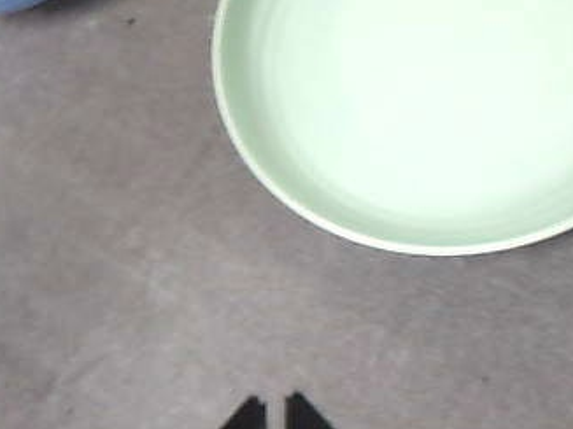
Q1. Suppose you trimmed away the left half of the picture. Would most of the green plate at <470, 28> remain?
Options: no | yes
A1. yes

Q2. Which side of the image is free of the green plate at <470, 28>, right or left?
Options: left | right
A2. left

